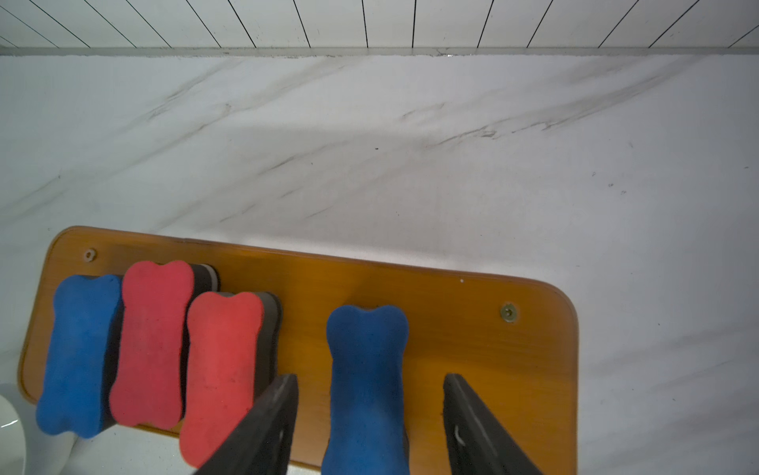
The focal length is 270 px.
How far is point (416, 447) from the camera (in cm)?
12.5
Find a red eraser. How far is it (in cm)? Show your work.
Pixel: (225, 320)
Edges: (187, 377), (253, 381)
Span in pixels = √((253 − 187)² + (381 − 377)²) = 66 px
True span ≈ 3.1 cm
Depth = focal length × true span / span in pixels = 270 × 3.1 / 66 = 12.7 cm
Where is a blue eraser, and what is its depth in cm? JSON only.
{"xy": [83, 352], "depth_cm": 12.8}
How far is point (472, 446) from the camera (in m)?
0.071
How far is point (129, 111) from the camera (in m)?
0.355
